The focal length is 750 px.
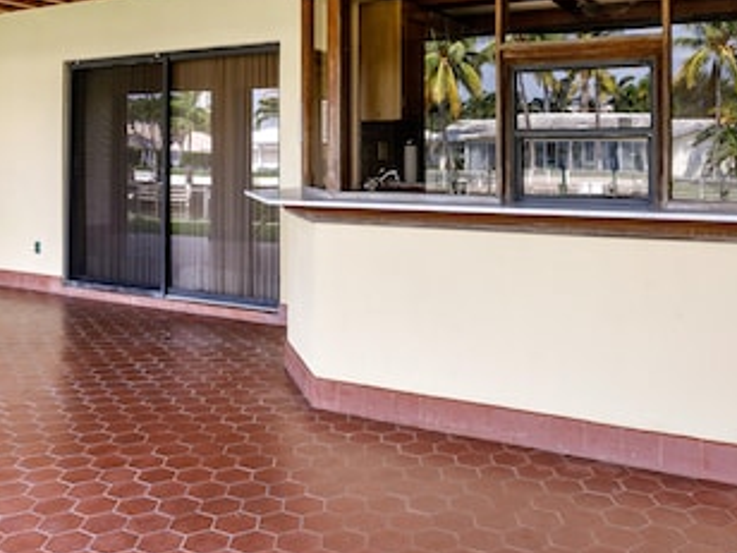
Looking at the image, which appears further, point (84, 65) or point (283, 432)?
point (84, 65)

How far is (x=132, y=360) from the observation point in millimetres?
5237

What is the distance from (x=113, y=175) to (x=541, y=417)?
202 inches

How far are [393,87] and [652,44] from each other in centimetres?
179

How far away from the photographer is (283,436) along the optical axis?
3846 mm

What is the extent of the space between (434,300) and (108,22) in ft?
16.0

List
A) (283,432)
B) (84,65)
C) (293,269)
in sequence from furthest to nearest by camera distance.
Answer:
(84,65)
(293,269)
(283,432)

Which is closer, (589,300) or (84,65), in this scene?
(589,300)

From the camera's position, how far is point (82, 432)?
391 cm

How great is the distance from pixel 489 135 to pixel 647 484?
1917 mm

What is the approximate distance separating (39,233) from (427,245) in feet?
17.4

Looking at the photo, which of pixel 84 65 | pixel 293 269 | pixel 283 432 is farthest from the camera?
pixel 84 65

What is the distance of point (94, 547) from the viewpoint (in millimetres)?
2796

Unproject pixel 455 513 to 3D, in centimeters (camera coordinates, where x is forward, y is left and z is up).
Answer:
(305, -34, -91)

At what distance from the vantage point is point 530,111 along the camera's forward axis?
3.61 metres

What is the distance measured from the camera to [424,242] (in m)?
3.85

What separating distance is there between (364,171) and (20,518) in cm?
243

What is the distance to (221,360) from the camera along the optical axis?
5.25 meters

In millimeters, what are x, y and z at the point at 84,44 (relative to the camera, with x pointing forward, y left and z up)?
(7142, 2754, 2269)

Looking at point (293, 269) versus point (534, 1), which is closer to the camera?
point (534, 1)

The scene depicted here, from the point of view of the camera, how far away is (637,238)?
3.36 m

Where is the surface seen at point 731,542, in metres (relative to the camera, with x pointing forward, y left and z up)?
(2.83, -1.32, -0.95)

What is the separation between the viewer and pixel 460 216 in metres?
3.70
